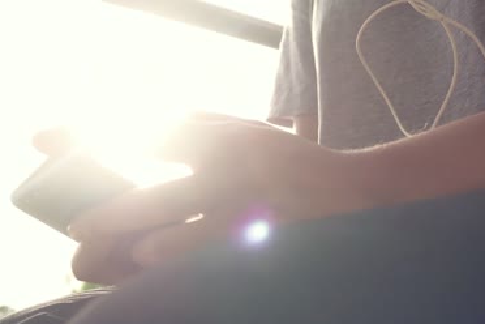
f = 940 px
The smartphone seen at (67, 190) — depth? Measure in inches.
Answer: 24 inches.
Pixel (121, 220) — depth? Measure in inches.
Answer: 21 inches.
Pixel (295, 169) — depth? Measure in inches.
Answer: 20 inches.
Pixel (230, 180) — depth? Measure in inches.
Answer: 20 inches.
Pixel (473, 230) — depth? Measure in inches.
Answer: 17 inches.
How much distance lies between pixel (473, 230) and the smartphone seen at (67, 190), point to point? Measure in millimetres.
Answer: 273 millimetres.
